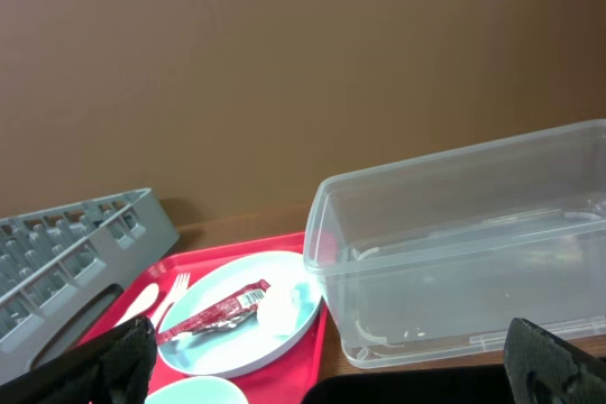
Using the camera on the wrist, should the hand be nudged up or down to point right at the red plastic serving tray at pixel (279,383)?
Answer: down
lateral delta fingertips to the white fork
Measure in cm.
Answer: left: 20.0 centimetres
Advance the TCP 71 centimetres along its approach direction: would it remain short of the white fork?
Answer: no
Which way must you shift to be aligned with the red plastic serving tray: left or right?
Answer: left
The plate at pixel (225,354): left or right of the hand?
Answer: left
Going 23 centimetres along the direction the fingers point: short of the red plastic serving tray still?
Answer: no
